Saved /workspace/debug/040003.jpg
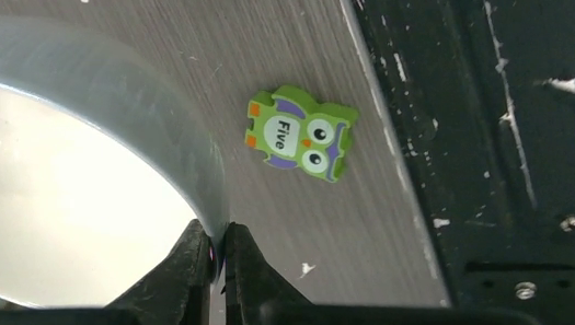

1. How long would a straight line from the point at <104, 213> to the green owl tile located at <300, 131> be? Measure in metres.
0.157 meters
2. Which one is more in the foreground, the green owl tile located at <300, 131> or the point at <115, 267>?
the point at <115, 267>
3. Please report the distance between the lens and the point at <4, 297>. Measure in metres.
0.168 meters
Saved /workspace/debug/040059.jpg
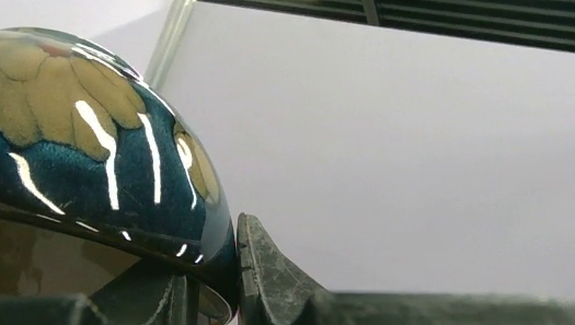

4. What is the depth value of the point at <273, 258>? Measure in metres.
0.101 meters
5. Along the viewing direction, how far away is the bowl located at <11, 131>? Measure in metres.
0.076 meters
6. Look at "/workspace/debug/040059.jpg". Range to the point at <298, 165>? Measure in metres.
0.874 meters
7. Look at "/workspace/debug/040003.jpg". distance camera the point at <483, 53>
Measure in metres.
0.265 meters
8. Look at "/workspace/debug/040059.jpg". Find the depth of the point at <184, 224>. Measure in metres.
0.097 meters
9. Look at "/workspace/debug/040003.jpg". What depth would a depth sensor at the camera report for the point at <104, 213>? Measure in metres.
0.183 meters
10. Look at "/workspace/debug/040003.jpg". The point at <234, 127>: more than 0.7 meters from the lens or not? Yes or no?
no
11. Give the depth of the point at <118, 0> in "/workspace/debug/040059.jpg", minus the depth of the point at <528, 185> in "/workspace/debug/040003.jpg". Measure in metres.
0.624 meters
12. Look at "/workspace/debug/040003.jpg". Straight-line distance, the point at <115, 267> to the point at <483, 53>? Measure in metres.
0.214 meters
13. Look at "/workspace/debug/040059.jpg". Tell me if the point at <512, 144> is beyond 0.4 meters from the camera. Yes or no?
yes
